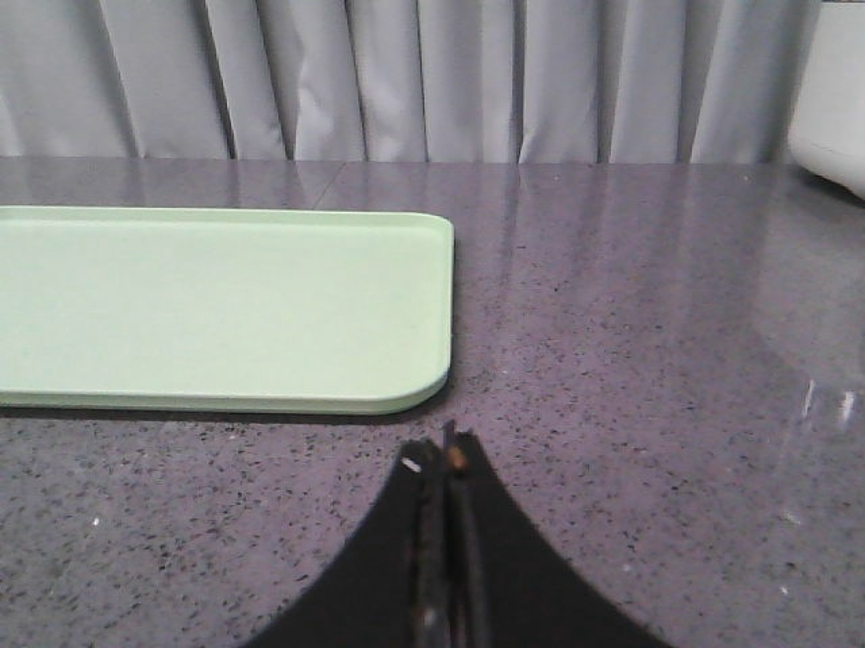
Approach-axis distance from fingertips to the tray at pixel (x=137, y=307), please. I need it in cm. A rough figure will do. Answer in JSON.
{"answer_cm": 26}

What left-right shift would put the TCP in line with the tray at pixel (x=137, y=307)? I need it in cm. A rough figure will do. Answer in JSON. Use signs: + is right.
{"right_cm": -17}

